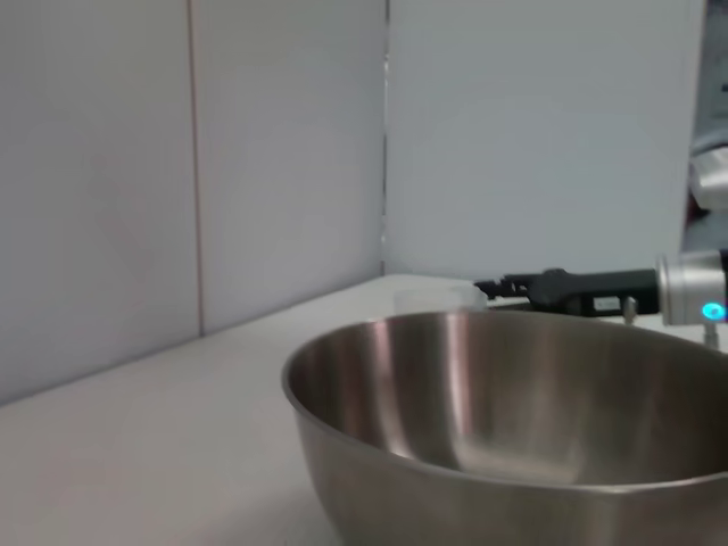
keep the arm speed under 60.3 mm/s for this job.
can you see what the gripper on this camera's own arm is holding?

no, this camera's own gripper isn't in view, so i can't tell if it's holding anything.

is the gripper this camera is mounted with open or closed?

can't say, since none of its fingers show up in the picture.

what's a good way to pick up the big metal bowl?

pinch it by the rim with a firm grip and keep it level, since the smooth metal could slip.

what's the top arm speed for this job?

60.3 mm/s

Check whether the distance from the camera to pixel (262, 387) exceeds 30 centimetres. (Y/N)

Y

